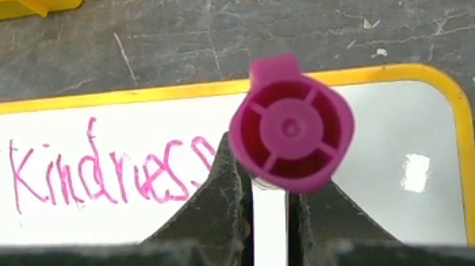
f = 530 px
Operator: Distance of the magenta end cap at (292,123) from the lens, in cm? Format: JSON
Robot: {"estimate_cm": 8.2}
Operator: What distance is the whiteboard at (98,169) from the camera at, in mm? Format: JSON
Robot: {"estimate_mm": 253}
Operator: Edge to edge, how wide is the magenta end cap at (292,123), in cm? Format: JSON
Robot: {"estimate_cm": 1.7}
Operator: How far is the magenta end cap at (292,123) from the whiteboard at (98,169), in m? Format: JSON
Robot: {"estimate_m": 0.195}
